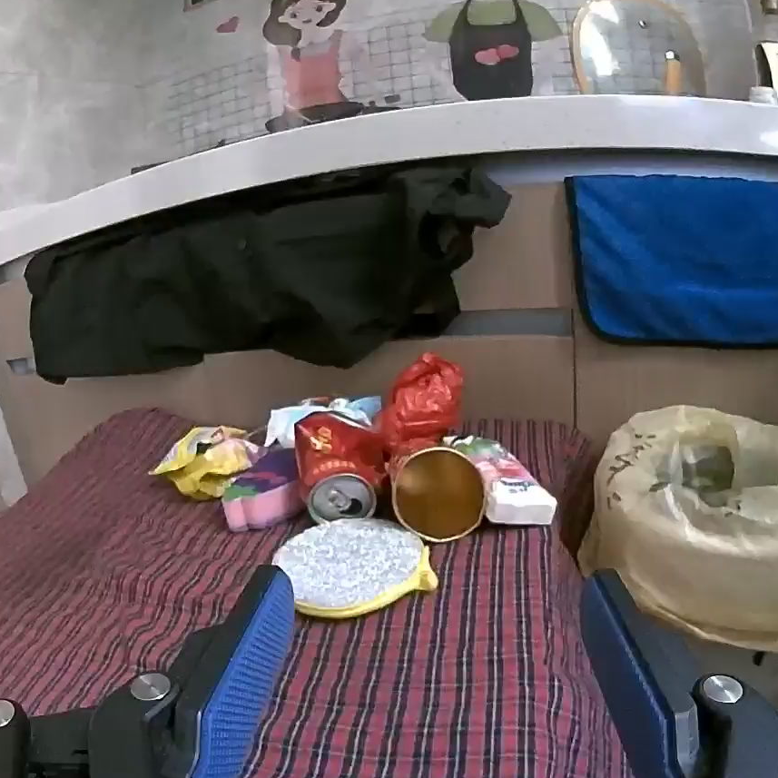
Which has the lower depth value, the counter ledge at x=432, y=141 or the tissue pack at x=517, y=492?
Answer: That would be the tissue pack.
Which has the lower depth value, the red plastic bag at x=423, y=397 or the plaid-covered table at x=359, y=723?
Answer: That would be the plaid-covered table.
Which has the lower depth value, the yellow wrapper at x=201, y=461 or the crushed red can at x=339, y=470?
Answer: That would be the crushed red can.
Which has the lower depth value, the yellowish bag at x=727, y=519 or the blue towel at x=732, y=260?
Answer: That would be the yellowish bag.
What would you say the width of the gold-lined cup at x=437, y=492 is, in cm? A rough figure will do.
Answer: Approximately 7 cm.
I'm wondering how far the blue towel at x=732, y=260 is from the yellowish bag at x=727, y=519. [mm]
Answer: ~271 mm
